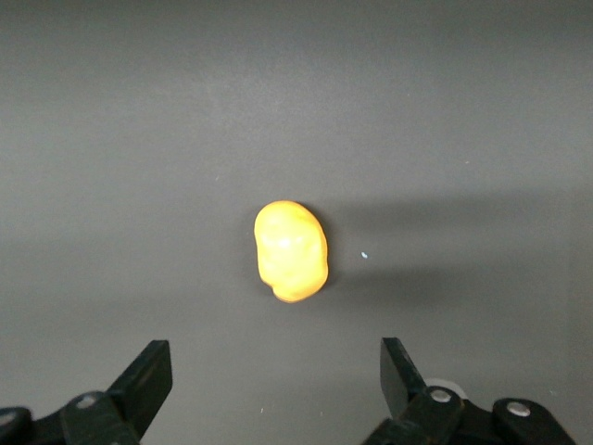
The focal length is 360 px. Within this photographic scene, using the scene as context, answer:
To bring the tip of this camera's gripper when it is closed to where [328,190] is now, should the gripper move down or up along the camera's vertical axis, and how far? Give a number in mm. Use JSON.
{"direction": "up", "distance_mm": 97}

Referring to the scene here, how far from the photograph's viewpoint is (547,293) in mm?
343

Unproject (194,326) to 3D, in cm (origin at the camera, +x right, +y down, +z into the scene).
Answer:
(-11.4, 10.8, 38.7)

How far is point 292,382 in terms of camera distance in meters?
0.389

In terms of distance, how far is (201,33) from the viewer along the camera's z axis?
32.9cm

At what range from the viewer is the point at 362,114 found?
1.078 feet

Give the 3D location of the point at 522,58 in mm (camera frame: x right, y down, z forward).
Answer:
(192, -145, 307)

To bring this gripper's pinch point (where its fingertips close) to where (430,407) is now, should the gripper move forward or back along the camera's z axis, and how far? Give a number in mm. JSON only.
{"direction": "back", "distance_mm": 64}

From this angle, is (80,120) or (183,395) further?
(183,395)

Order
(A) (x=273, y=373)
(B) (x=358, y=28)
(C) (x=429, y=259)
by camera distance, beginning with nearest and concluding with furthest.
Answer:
(B) (x=358, y=28) → (C) (x=429, y=259) → (A) (x=273, y=373)

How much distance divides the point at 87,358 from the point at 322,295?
0.282 meters

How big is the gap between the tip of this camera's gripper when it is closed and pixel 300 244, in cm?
15.2

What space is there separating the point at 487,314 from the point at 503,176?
13.6 centimetres

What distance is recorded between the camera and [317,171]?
1.125 ft

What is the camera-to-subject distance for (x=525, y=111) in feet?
1.032

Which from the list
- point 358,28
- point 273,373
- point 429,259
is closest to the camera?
point 358,28

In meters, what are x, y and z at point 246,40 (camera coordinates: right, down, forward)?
(-0.048, -0.170, 0.326)

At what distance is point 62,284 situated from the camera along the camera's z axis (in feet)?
1.289

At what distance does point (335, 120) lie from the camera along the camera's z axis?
332mm

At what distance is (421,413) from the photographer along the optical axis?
9.7 centimetres

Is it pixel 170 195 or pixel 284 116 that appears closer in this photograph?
pixel 284 116

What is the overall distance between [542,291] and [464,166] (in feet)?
0.475

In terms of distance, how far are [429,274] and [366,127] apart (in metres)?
0.155

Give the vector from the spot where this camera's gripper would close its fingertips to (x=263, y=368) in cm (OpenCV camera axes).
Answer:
(-2.9, 9.2, 22.5)

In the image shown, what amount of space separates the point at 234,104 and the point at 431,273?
0.820ft

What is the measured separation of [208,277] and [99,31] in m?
0.258

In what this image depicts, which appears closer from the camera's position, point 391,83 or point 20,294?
point 391,83
